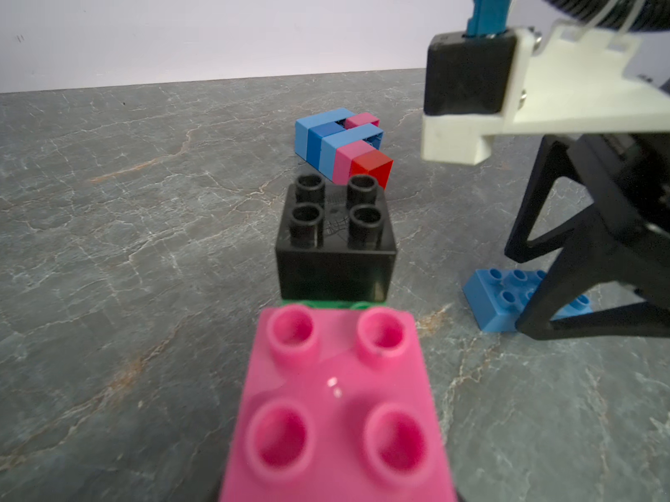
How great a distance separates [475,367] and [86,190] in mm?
296

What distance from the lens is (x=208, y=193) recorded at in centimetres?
22.9

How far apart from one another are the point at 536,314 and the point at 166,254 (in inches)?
8.52

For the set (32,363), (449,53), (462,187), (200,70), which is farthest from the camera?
(200,70)

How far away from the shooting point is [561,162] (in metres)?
0.156

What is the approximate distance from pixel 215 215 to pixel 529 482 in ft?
0.760

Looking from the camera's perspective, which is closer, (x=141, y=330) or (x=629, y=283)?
(x=629, y=283)

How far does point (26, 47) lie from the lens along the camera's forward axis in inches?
11.60

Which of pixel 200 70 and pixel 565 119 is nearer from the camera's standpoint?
pixel 565 119

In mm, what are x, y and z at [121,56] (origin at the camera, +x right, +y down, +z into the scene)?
(-268, -229, 339)

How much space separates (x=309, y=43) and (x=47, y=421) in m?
0.513

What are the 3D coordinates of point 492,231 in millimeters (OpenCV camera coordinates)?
(134, -16, 248)

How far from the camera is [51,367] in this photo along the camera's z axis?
0.428ft

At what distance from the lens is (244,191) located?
236 mm

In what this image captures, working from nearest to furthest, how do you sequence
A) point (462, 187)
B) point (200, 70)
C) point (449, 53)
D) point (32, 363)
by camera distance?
point (449, 53) < point (32, 363) < point (462, 187) < point (200, 70)

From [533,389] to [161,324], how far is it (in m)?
0.207

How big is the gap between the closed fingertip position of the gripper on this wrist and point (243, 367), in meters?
0.065

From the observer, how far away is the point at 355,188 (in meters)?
0.098

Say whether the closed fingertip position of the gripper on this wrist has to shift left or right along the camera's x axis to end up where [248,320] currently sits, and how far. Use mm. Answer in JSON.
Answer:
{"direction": "left", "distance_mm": 46}

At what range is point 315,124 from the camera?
10.44 inches

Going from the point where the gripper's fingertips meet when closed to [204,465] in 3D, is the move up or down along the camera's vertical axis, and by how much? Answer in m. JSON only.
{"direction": "down", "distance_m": 0.035}

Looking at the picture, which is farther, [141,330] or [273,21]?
[273,21]

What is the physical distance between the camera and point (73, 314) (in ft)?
0.486

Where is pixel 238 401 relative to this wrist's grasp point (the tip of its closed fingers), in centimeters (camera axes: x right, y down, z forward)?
(-4.2, 1.8, 3.8)

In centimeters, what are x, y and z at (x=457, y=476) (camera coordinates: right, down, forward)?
(5.4, 9.3, 12.8)

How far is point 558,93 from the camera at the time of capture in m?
0.104

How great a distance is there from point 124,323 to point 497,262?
252 mm
